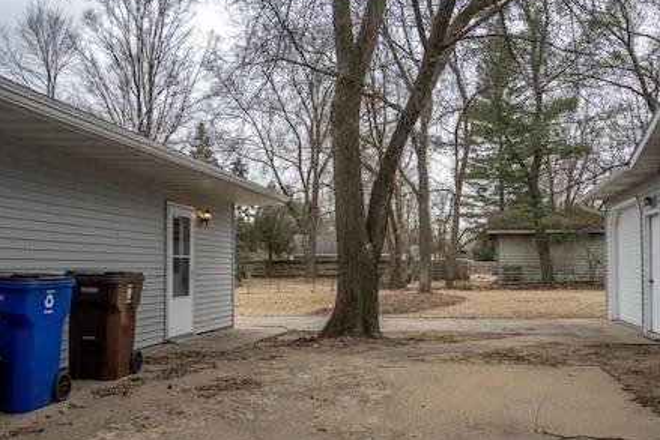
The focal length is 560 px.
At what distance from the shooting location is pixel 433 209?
40.4 metres

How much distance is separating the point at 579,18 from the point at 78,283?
7981 mm

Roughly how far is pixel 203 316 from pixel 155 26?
16.0 m

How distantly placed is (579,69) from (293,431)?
12.4 meters

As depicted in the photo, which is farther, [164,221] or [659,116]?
[164,221]

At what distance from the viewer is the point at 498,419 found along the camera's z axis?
4.25 meters

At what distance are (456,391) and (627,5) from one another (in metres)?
7.39

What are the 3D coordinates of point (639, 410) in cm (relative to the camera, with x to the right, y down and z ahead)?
(259, 160, 446)

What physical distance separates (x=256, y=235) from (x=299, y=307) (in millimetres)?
20500

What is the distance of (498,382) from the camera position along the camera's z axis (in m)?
5.63

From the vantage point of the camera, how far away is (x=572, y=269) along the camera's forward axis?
23.9 metres

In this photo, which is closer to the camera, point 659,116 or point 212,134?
point 659,116

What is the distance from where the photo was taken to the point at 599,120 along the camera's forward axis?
20.2 m

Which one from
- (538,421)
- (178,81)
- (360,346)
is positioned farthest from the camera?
(178,81)

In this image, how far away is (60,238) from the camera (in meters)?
6.35

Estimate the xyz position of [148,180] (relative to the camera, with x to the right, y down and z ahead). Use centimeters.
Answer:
(-259, -55, 815)

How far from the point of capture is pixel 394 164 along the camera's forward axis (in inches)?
379

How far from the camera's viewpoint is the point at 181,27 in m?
22.3

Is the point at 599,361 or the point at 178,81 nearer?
the point at 599,361

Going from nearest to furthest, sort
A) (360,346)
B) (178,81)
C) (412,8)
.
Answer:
(360,346) → (412,8) → (178,81)

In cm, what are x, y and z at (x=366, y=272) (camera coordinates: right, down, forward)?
(60, 87, 907)

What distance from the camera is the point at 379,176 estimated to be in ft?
31.7

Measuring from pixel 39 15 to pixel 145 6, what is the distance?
4.23m
